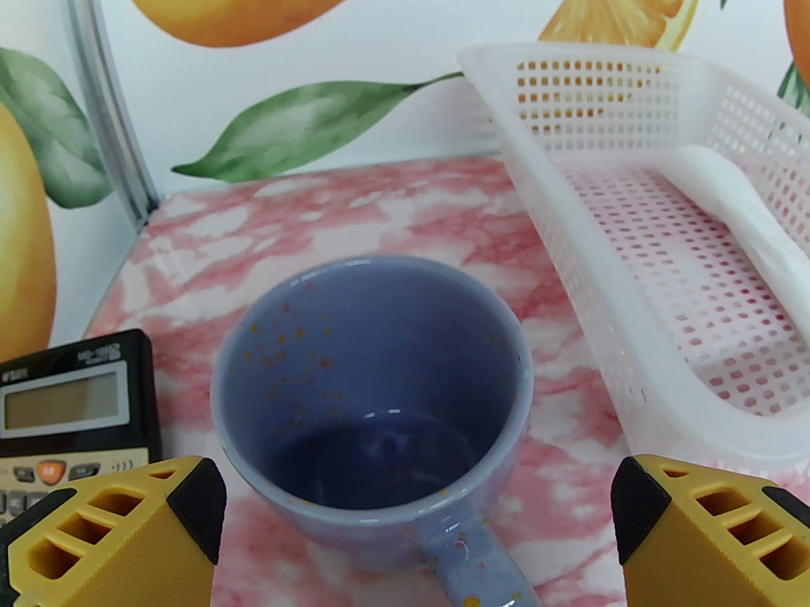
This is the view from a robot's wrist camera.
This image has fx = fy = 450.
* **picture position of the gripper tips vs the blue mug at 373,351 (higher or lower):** lower
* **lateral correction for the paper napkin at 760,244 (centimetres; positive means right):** 23
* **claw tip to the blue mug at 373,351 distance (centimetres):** 8
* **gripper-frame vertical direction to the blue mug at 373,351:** down
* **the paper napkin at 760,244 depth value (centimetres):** 22
